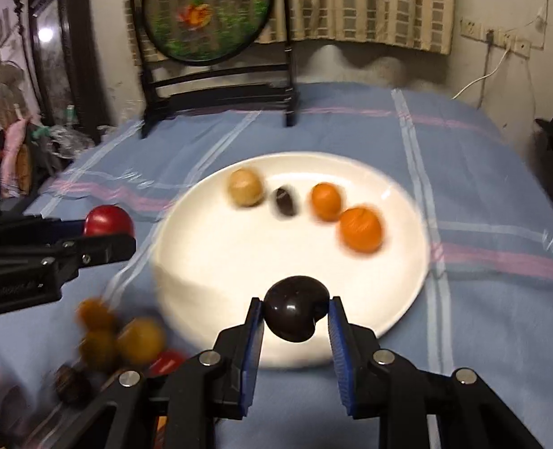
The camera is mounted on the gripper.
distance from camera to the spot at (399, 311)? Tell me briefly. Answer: About 6.8 inches from the camera.
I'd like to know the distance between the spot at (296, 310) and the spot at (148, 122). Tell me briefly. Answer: Just about 24.4 inches.
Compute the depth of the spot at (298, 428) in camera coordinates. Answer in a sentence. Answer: I'd say 5.9 inches.
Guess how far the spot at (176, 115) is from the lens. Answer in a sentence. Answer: That's 24.3 inches.
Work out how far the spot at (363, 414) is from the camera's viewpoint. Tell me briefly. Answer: Around 2.3 inches.
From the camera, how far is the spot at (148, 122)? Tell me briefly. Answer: Approximately 22.4 inches.
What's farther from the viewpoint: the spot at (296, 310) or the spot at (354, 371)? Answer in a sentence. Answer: It would be the spot at (296, 310).
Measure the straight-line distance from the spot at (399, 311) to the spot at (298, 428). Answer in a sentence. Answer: I get 4.3 inches.
